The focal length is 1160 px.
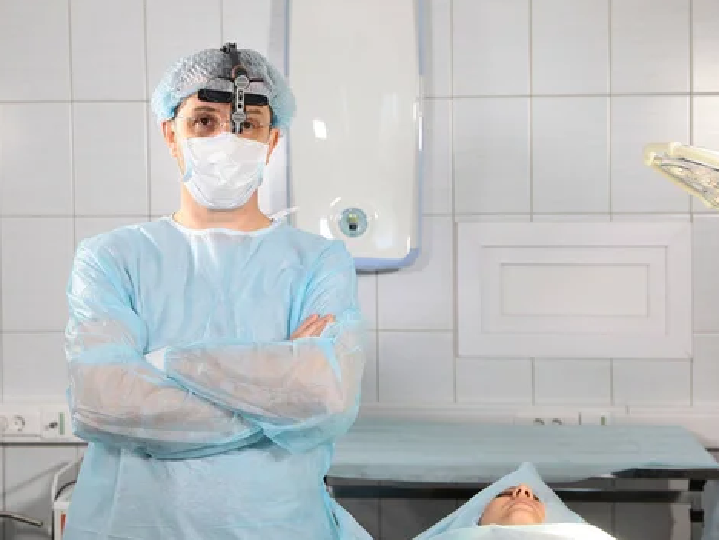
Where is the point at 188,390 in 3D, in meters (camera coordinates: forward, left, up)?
(1.75, 0.26, -0.18)

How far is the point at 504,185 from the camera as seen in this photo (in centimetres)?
310

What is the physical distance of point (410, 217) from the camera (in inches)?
118

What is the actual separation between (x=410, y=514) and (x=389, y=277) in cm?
64

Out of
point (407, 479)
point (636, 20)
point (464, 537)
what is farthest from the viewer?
point (636, 20)

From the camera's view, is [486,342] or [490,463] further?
[486,342]

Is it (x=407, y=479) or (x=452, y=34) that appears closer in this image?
(x=407, y=479)

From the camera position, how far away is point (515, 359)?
3115 millimetres

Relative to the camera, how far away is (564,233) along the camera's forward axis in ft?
10.1

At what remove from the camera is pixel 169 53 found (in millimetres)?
3132

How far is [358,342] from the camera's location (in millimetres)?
1864

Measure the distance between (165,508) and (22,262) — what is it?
1.56 metres

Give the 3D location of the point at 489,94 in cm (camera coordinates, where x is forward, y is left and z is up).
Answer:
(309, -35, 47)

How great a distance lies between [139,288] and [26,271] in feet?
4.52

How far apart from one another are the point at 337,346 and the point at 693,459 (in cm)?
117

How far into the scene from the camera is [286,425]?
5.77 ft

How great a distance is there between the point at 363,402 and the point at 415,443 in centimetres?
42

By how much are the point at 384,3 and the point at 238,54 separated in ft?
3.36

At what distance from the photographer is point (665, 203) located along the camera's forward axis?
308 centimetres

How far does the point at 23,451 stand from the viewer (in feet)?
10.5

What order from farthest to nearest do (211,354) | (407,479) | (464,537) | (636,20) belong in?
(636,20) → (407,479) → (464,537) → (211,354)

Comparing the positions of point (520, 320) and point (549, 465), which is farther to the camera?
point (520, 320)

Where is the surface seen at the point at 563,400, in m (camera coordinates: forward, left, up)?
(3.11, -0.55, -0.35)
